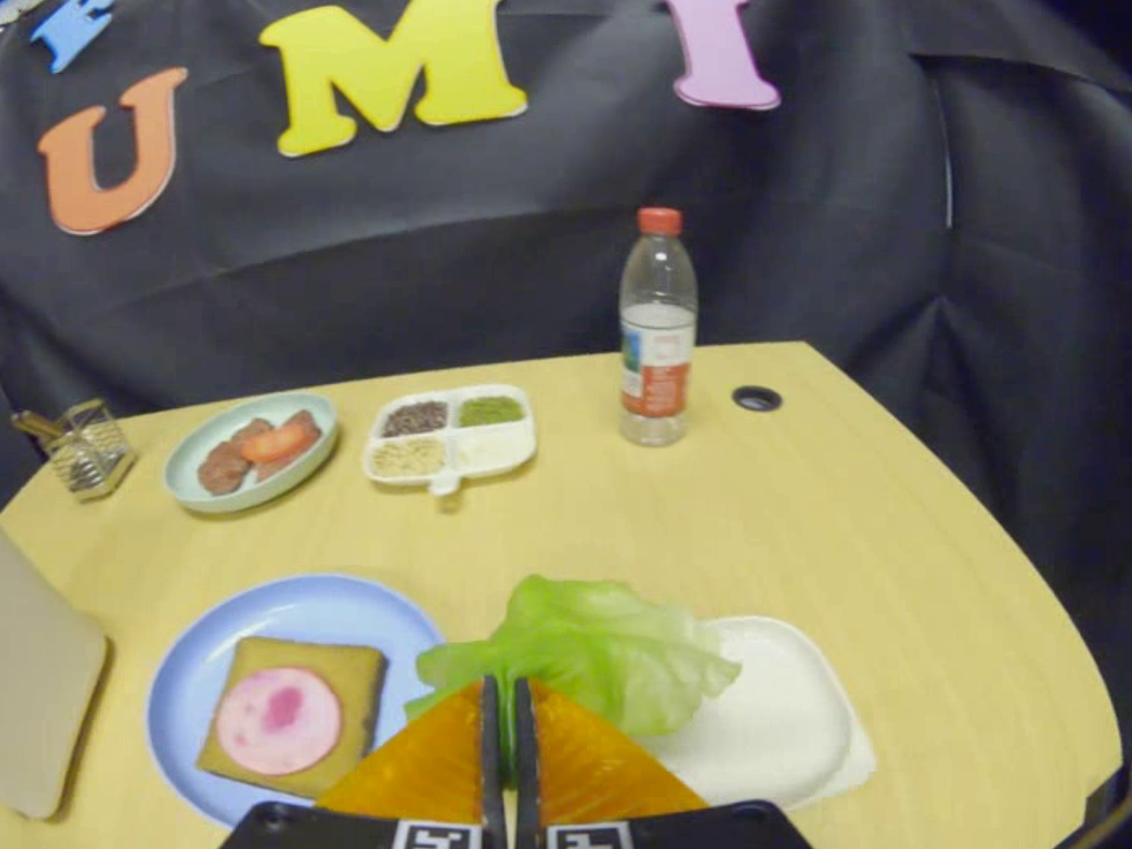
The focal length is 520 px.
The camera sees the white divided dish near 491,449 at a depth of 46.8 centimeters.
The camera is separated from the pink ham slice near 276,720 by 22.4 centimeters.
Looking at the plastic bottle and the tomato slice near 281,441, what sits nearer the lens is the plastic bottle.
